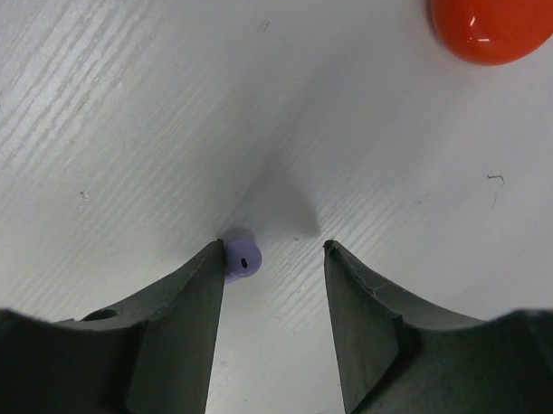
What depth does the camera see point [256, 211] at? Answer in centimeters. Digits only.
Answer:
14.8
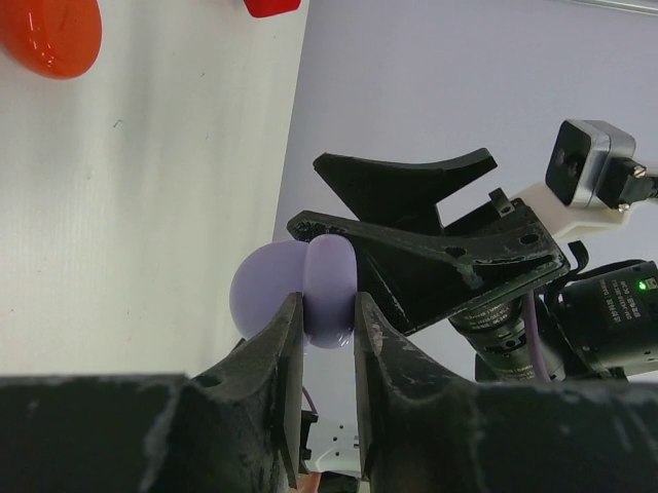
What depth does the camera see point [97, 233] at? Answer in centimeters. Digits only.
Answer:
24.2
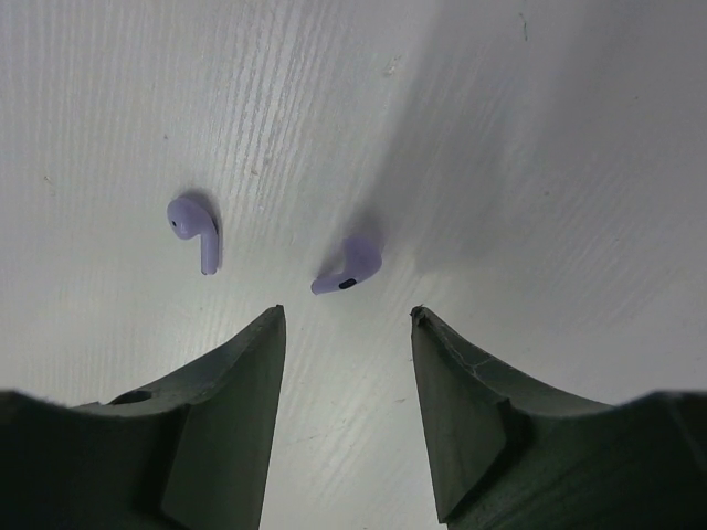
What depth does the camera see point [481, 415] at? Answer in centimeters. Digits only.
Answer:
7.1
